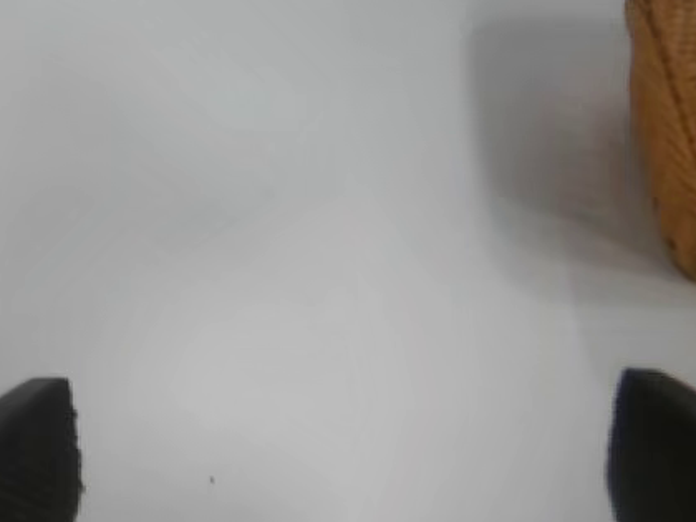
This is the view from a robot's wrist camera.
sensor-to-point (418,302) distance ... 42.8 centimetres
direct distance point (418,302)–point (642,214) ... 13.8 centimetres
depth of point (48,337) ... 40.7 centimetres
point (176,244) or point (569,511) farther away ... point (176,244)
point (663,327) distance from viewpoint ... 42.6 centimetres
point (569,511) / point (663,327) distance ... 11.1 centimetres
